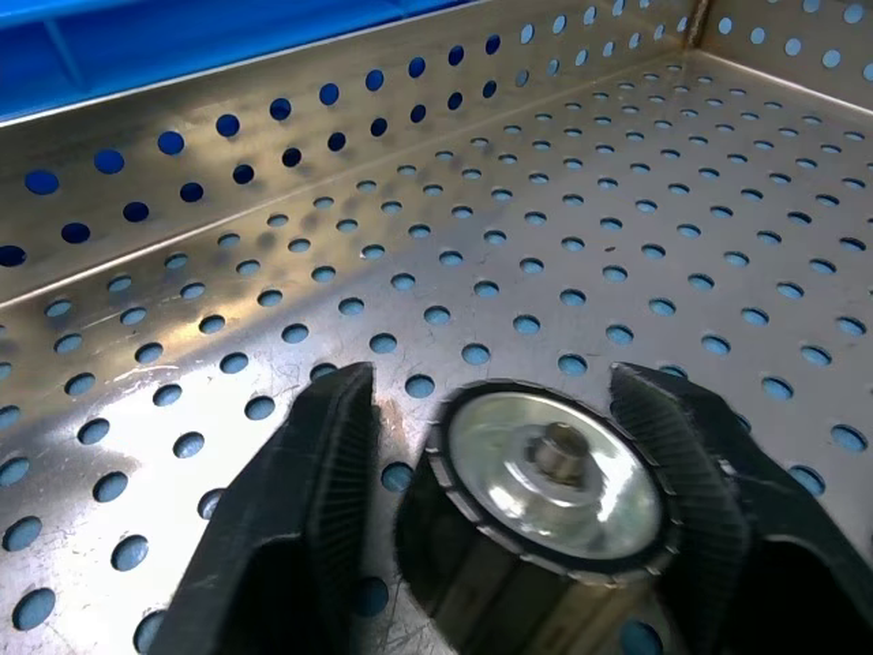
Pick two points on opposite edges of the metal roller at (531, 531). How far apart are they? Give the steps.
Actual size ≈ 3.3 cm
Endpoints: (411, 484), (655, 580)
Size in the image = √((655 - 411)² + (580 - 484)²) = 262 px
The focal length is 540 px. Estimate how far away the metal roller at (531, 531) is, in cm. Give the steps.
Distance = focal length · actual size / size in the image = 540 · 3.3 / 262 = 6.8 cm
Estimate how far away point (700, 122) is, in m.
0.197
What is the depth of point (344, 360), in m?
0.119
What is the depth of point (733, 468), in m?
0.069
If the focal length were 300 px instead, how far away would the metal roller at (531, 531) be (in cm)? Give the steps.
Distance = focal length · actual size / size in the image = 300 · 3.3 / 262 = 3.8 cm
